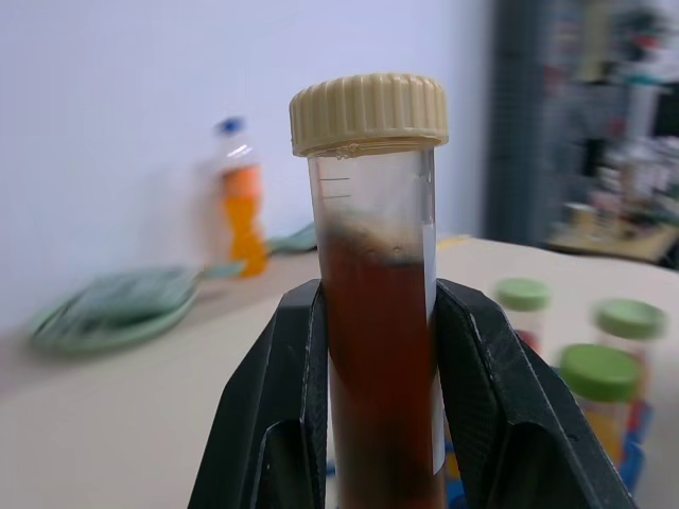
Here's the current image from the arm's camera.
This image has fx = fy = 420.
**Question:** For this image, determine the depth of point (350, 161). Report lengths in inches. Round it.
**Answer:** ~3 inches.

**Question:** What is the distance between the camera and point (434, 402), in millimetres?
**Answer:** ~89 millimetres.

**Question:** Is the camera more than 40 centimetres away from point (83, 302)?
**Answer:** Yes.

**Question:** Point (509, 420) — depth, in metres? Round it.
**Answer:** ~0.06 metres.

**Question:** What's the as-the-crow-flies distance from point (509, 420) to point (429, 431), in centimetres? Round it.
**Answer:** ~4 centimetres.

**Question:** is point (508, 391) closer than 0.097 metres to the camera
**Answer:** Yes.

